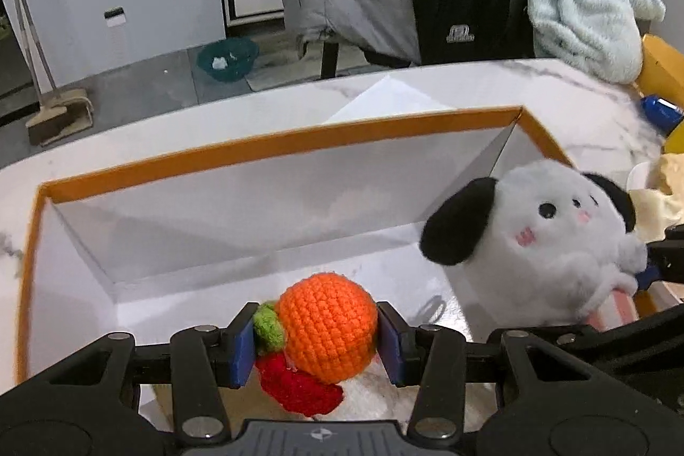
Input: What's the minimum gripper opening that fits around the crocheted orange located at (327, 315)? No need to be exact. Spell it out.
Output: Three centimetres
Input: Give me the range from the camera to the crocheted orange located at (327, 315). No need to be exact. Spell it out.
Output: Twelve centimetres
